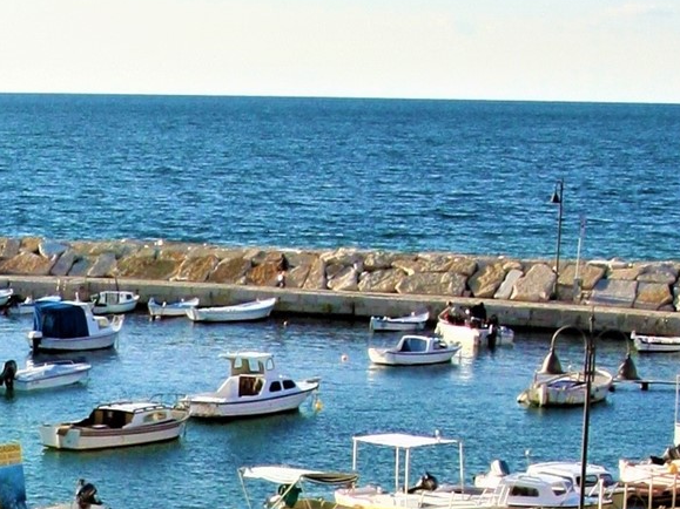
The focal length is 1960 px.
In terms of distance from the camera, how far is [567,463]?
143 ft

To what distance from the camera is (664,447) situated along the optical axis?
49386 millimetres

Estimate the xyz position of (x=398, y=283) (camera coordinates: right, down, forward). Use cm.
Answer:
(228, 114, 7800)

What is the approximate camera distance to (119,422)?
1828 inches

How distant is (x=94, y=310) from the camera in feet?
229

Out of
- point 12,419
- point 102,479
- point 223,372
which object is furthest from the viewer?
point 223,372

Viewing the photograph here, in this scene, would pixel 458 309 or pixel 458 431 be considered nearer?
pixel 458 431

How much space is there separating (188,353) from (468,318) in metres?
10.1

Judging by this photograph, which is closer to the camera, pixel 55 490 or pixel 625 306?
pixel 55 490

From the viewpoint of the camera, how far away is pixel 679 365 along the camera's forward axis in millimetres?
63228

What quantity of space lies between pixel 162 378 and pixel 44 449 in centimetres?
1312

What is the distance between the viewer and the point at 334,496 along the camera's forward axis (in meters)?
37.5

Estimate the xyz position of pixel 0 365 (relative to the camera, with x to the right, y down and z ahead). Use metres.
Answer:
(-10.49, 3.43, 60.10)

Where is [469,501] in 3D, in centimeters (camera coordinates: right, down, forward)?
(238, 459, 3675)

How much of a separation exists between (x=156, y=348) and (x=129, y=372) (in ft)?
17.4

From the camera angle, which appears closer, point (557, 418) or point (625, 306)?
point (557, 418)

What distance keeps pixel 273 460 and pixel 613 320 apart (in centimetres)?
2705

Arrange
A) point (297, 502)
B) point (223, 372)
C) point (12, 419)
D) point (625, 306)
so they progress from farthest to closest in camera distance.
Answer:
point (625, 306) > point (223, 372) > point (12, 419) > point (297, 502)

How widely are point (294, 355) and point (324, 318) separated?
8997 mm

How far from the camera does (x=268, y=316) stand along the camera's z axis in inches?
2855

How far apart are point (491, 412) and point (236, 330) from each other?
18.1 metres

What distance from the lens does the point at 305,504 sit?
35.5m

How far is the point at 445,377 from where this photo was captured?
60082 millimetres
